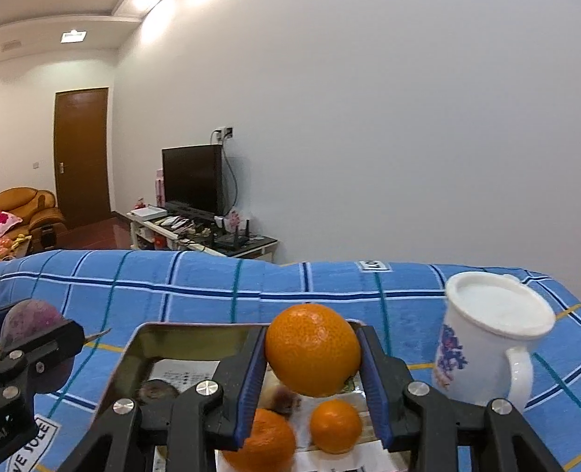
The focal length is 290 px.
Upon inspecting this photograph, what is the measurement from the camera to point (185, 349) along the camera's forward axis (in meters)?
0.234

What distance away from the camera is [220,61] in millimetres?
1673

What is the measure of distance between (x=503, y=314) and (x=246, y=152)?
1647 mm

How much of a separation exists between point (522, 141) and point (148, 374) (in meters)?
1.175

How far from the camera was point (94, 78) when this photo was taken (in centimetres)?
308.2

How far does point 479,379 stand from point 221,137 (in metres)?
1.852

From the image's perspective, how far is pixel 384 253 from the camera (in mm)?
1212

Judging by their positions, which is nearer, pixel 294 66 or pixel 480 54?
pixel 480 54

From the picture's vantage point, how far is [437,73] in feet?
2.906

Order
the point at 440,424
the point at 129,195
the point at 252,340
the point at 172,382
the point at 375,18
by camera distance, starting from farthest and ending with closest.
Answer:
the point at 129,195 > the point at 375,18 > the point at 172,382 > the point at 252,340 > the point at 440,424

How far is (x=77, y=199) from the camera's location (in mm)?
3364

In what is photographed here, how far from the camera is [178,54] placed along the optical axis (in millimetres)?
2018

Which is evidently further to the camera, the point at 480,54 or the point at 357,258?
the point at 357,258

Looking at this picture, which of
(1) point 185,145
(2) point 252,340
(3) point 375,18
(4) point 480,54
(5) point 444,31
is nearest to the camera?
(2) point 252,340

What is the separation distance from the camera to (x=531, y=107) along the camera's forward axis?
2.202ft

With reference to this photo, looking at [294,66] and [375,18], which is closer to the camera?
[375,18]

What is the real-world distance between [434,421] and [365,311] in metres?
0.224

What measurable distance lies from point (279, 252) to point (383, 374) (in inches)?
61.25

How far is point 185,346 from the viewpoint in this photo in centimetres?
23.3

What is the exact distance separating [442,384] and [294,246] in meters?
1.368

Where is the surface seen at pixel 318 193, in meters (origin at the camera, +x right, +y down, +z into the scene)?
(0.136, -0.208, 1.379)

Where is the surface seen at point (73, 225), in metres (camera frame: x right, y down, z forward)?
(-3.229, -0.227, 3.380)

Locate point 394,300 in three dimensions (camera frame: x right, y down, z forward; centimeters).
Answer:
(10.7, 6.6, 27.9)
